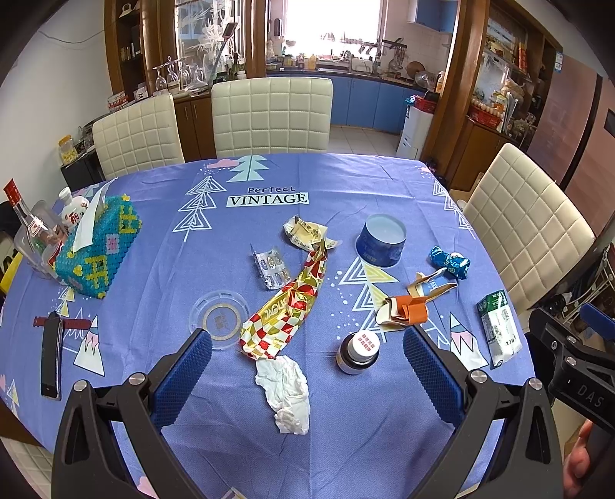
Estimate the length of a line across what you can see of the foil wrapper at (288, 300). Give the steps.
Real size ≈ 5.1 cm
Opposite edges: (278, 291), (306, 316)
Size in pixels = √((306 - 278)² + (316 - 291)²) = 38 px
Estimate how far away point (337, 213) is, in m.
0.451
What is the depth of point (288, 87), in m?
0.594
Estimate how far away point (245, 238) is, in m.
0.402
